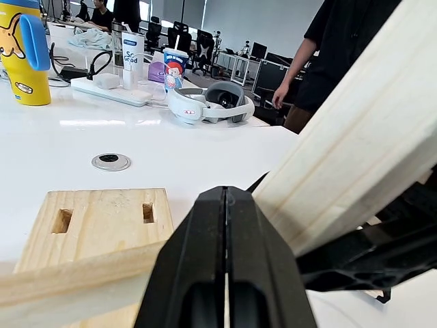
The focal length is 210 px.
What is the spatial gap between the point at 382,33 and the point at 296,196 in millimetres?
67

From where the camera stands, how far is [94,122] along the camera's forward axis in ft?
1.287

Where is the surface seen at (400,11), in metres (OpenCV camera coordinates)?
(0.063, -0.059, 0.071)

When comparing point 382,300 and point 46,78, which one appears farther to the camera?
point 46,78

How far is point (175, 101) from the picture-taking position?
49.6 cm

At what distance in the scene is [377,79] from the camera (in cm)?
7.4

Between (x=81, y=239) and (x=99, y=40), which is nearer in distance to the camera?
(x=81, y=239)

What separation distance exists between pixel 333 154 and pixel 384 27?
0.161 feet

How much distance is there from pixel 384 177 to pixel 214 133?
1.422ft

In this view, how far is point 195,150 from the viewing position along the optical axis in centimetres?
39.8

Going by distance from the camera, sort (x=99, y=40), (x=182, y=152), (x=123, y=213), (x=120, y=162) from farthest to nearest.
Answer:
(x=99, y=40) → (x=182, y=152) → (x=120, y=162) → (x=123, y=213)

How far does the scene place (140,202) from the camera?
220 mm

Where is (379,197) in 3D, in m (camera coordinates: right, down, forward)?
(0.059, 0.007, 0.077)

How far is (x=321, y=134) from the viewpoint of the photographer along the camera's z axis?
83mm

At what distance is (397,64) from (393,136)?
25 mm

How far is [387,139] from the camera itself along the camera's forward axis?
0.233ft

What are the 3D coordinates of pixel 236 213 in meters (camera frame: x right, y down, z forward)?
(0.005, 0.012, 0.071)

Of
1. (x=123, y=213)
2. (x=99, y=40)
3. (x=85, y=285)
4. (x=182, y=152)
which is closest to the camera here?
(x=85, y=285)

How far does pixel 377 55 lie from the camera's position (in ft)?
0.245

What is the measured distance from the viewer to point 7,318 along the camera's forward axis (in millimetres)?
84

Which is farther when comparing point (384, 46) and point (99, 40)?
point (99, 40)

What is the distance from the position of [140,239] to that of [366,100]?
187 mm

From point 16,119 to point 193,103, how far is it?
0.320 m
